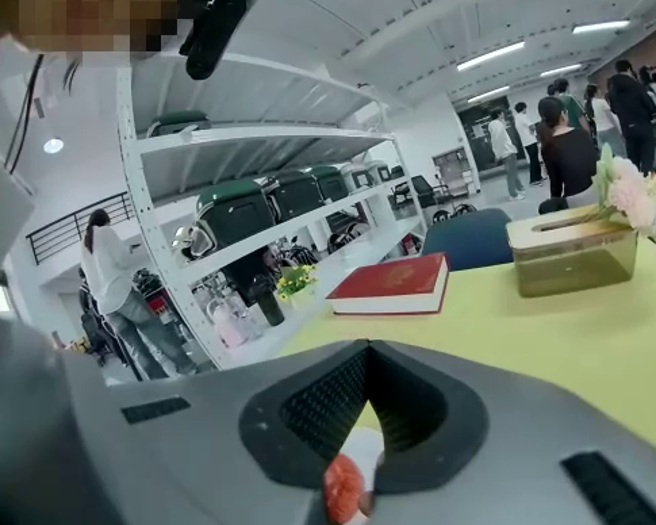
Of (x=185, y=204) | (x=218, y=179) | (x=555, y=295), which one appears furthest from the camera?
(x=185, y=204)

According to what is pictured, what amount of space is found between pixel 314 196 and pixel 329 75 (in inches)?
80.72

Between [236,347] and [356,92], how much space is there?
6.378ft

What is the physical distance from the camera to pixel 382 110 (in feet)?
5.393

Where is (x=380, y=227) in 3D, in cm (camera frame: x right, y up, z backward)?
(56.0, 36.9, -210.5)

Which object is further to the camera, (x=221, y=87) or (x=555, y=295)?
(x=221, y=87)

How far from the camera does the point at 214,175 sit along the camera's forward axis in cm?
107.1

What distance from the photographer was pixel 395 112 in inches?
171.41

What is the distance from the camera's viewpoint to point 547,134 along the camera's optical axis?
601mm

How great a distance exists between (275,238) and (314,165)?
124.0 cm

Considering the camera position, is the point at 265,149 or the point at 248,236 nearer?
the point at 248,236

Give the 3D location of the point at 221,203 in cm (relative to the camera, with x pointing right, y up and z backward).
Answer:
(-40.2, 20.9, -72.0)

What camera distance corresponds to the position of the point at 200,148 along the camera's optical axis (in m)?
0.686

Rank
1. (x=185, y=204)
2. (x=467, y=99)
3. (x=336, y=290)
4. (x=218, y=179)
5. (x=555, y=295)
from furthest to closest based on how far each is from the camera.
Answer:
(x=185, y=204) → (x=467, y=99) → (x=218, y=179) → (x=336, y=290) → (x=555, y=295)

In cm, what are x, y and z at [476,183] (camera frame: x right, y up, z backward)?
(380.1, 203.1, -414.1)

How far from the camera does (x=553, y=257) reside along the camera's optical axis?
191 millimetres

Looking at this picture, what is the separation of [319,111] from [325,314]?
5.945 ft

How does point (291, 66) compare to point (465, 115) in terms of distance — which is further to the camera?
point (465, 115)

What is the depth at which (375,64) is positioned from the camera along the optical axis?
229.9cm

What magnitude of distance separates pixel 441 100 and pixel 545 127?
15.656 feet

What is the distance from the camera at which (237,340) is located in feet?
2.679

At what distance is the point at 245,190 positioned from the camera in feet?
2.621

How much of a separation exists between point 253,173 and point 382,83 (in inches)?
139.07
